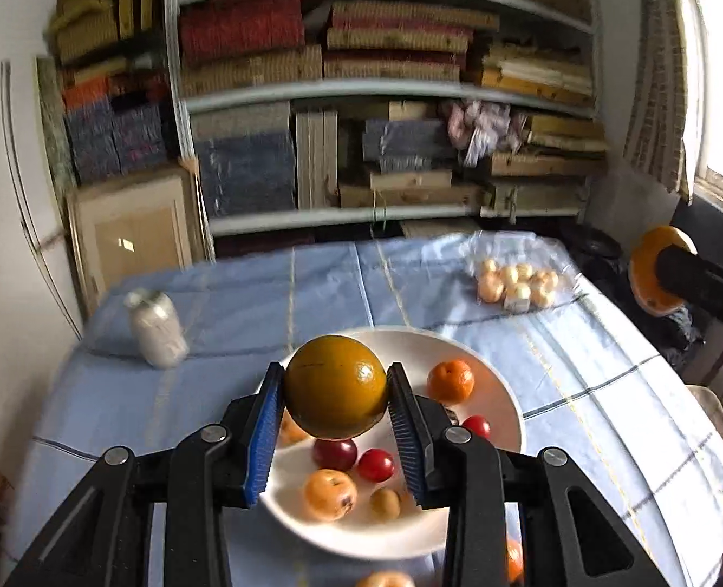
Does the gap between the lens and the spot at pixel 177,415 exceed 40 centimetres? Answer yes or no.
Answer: No.
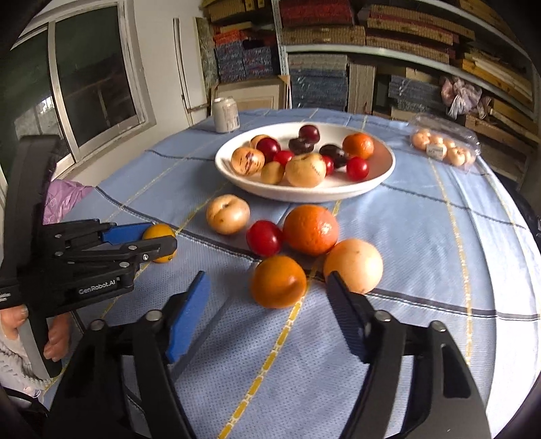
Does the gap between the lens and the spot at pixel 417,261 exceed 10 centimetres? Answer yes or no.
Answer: Yes.
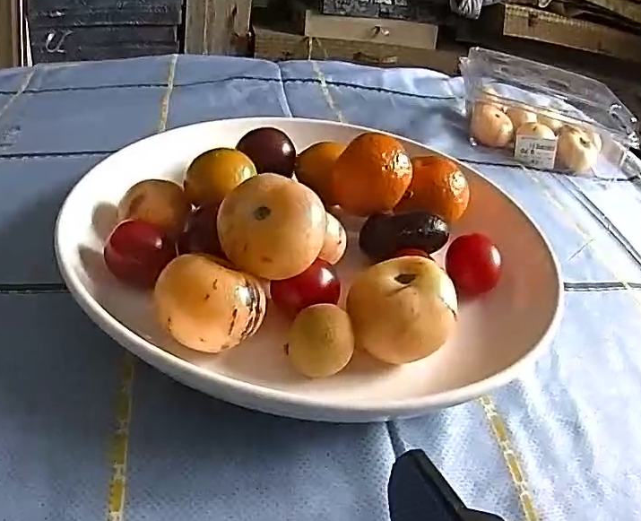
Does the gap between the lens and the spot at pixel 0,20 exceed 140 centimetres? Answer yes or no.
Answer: No.
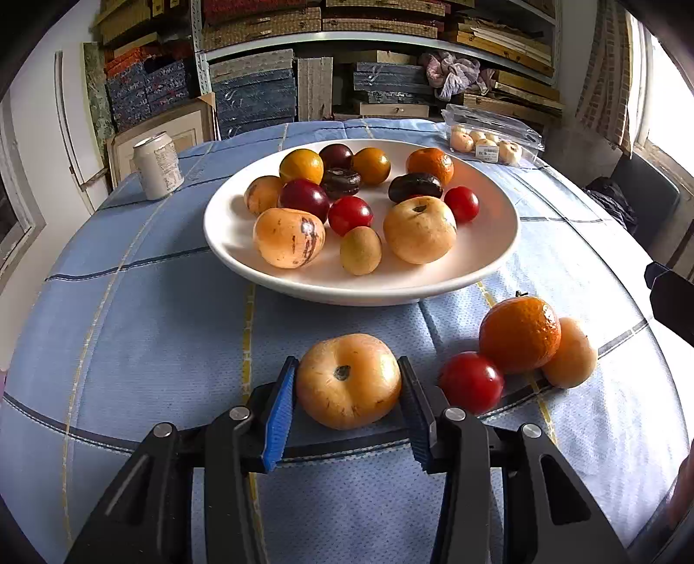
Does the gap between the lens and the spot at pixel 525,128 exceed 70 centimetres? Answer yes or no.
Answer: No.
